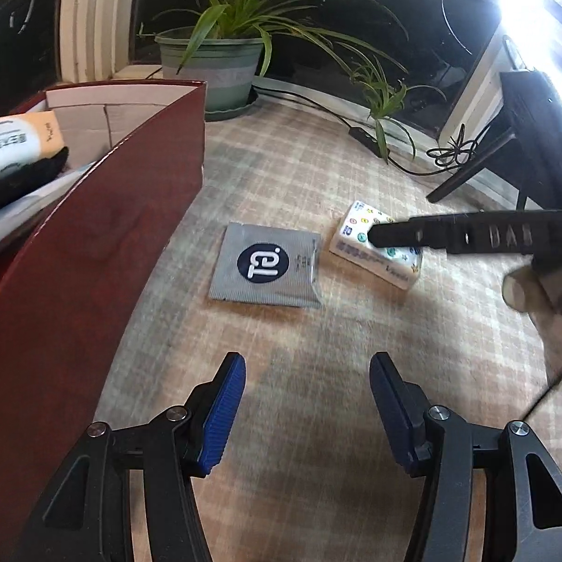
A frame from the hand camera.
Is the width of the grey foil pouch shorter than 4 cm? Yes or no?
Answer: no
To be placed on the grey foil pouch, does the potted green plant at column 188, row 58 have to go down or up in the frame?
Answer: down
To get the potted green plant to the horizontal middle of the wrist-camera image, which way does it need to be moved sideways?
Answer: right
